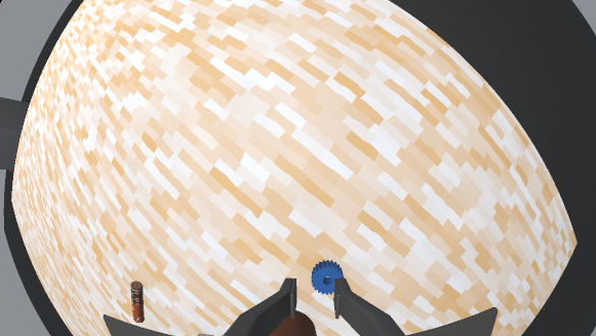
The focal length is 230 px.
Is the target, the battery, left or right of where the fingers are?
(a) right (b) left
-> b
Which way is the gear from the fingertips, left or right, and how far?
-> 0.8 cm right
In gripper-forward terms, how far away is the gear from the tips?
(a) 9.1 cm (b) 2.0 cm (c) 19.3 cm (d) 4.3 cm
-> d
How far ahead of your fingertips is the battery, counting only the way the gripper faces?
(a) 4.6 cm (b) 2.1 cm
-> a
